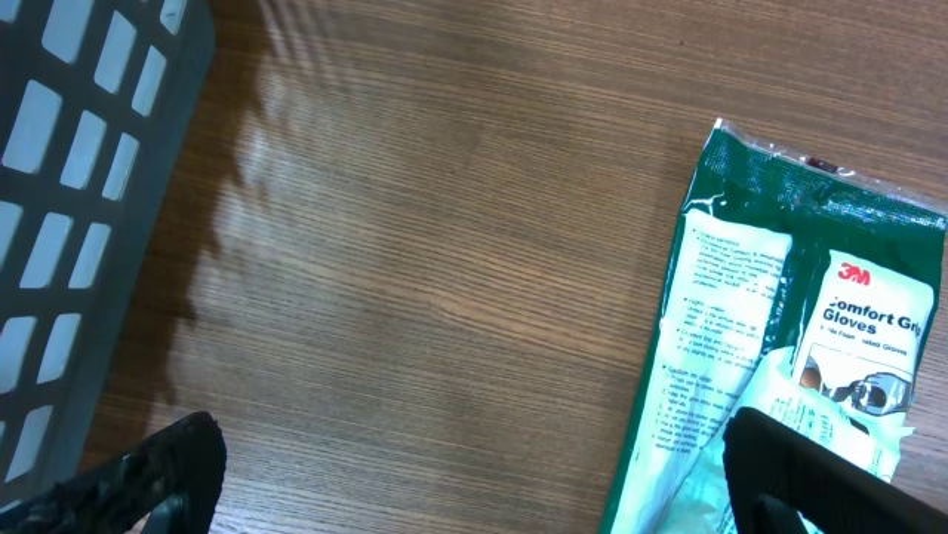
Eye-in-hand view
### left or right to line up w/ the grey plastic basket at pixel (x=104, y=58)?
Left

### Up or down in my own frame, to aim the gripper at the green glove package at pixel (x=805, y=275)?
Down

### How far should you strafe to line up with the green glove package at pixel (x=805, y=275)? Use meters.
Right 0.160 meters

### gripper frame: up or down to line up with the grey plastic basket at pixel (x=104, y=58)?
Up

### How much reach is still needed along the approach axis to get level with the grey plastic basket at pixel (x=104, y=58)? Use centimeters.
10.9 centimeters

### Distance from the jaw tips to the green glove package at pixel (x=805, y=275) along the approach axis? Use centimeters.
13.6 centimeters

